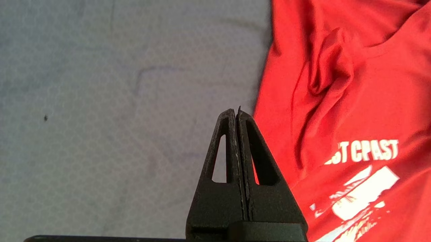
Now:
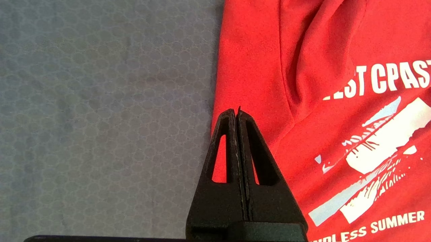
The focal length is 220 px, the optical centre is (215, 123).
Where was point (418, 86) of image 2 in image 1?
[383, 158]
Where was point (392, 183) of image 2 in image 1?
[366, 229]
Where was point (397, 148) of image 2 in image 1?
[369, 202]
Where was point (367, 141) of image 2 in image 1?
[347, 195]
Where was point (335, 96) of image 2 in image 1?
[326, 163]
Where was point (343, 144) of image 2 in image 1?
[330, 197]
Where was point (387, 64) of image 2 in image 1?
[362, 141]
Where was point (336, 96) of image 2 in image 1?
[326, 163]
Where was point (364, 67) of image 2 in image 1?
[347, 142]
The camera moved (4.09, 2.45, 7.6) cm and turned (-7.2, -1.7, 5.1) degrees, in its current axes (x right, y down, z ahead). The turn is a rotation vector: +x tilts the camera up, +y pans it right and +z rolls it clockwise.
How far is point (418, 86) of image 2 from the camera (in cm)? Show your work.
Same point in image 1: (383, 158)
Lens distortion: small
Corrected for the turn = (383, 158) rotated by (7.2, 1.7, -5.1) degrees = (393, 115)
Disparity in y = 115 - 86 = 29 px
Pixels from centre = 115 - 123 = -8 px
Depth = (focal length · move down - pixels from centre · move ahead) / disparity = (220 · 2.45 - (-8) · 7.6) / 29 = (539 - (-60.8)) / 29 = 599.8 / 29 = 20.7 cm
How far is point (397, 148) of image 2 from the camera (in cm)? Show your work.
Same point in image 1: (369, 202)
Lens distortion: small
Corrected for the turn = (369, 202) rotated by (7.2, 1.7, -5.1) degrees = (379, 159)
Disparity in x = 379 - 397 = -18 px
Pixels from centre = 379 - 215 = 164 px
Depth = (focal length · move right - pixels from centre · move ahead) / disparity = (220 · 4.09 - 164 · 7.6) / (-18) = (899.8 - 1246.4) / (-18) = -346.6 / (-18) = 19.3 cm
